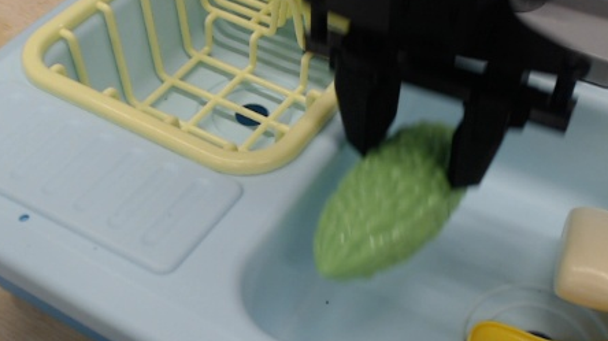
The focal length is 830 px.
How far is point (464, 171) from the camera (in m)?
0.309
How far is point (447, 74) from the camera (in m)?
0.296
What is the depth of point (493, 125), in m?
0.285
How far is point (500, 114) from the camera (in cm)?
28.0
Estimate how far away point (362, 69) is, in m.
0.298
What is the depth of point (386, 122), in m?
0.339
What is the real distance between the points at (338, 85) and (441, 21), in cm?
5.4
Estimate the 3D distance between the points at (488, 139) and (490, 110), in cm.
1.3
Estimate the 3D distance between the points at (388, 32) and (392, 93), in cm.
5.1
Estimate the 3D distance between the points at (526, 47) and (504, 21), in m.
0.015
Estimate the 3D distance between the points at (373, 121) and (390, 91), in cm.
1.7
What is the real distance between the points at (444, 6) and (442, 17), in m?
0.004
